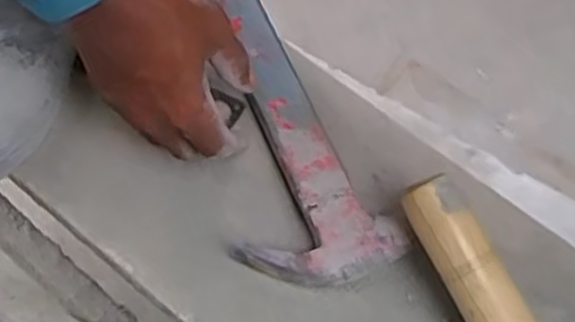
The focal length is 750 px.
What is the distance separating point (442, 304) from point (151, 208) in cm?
18.7

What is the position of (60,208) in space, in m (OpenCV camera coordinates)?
(-0.143, 0.030, 0.472)

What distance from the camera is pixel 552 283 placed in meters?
0.462

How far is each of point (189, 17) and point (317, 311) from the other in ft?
0.626

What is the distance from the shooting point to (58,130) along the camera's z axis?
48.1 cm

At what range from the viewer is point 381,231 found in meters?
0.443

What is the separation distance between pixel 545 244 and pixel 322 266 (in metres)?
0.148

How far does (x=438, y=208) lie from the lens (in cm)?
40.5

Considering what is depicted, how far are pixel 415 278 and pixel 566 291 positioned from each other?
93mm

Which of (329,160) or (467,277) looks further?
(329,160)

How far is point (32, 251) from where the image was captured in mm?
639

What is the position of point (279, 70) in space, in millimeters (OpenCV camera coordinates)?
(-6, -60, 495)

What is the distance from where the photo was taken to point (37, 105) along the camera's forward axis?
1.501ft

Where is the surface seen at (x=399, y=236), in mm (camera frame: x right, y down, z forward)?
(66, 44, 444)

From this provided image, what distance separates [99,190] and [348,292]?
0.167 meters

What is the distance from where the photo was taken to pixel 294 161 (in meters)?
0.465

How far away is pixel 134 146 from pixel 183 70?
110 millimetres

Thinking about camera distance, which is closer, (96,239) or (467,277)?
(467,277)

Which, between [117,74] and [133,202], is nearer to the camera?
[117,74]

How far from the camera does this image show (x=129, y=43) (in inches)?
14.90

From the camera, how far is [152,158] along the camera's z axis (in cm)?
47.9
